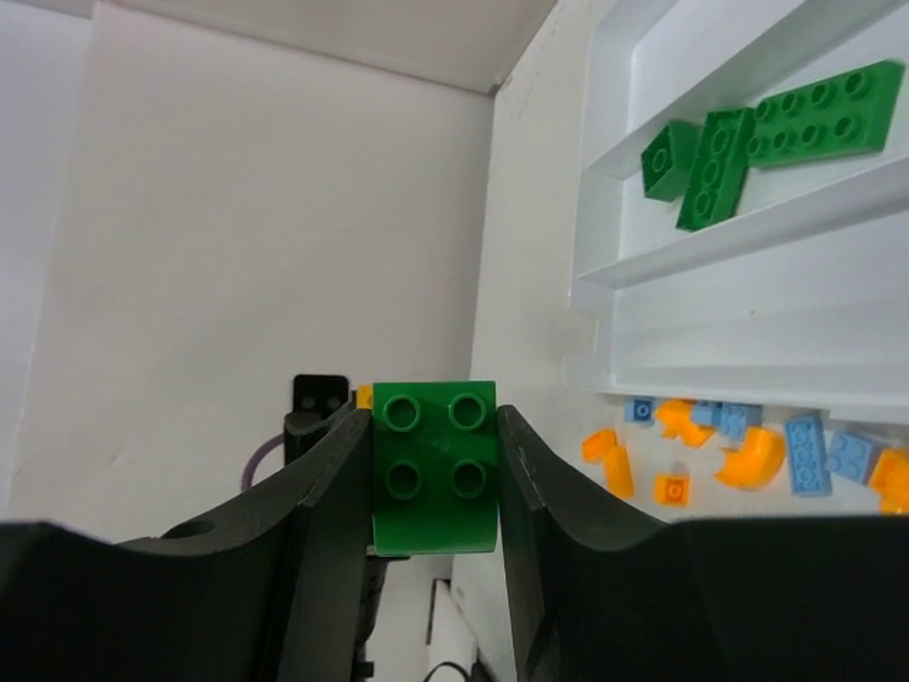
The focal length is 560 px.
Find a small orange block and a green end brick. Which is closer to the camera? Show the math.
Small orange block: at (671, 489), depth ≈ 30.2 cm
Green end brick: at (433, 429), depth ≈ 13.7 cm
Compare the depths: 13.7 < 30.2
Closer: green end brick
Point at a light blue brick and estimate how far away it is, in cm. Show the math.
Pixel: (810, 476)
Endpoints: (800, 415), (812, 496)
Apparent size = √((812 − 800)² + (496 − 415)²) = 82 px
Real size ≈ 3.3 cm
Depth = focal length × real size / apparent size = 560 × 3.3 / 82 = 22.5 cm
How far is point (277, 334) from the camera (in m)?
0.78
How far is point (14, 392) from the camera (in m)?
0.70
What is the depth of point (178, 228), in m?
0.75
